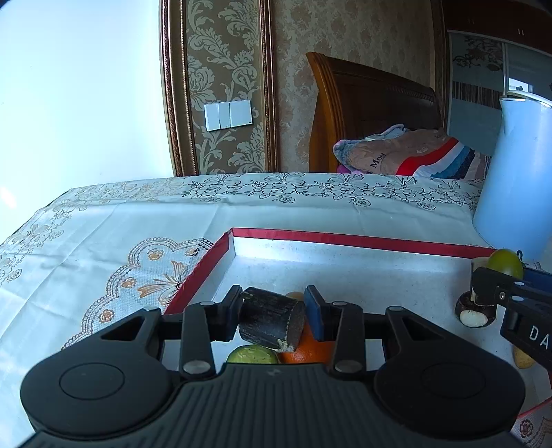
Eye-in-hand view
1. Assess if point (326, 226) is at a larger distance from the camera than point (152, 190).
Nope.
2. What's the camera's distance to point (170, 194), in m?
About 0.448 m.
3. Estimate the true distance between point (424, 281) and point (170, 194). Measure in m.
About 0.424 m.
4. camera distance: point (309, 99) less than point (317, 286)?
Nope.
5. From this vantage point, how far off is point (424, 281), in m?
About 0.228 m.
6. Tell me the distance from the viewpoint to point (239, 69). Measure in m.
About 0.748 m.
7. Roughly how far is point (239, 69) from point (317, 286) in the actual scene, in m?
About 0.800 m.
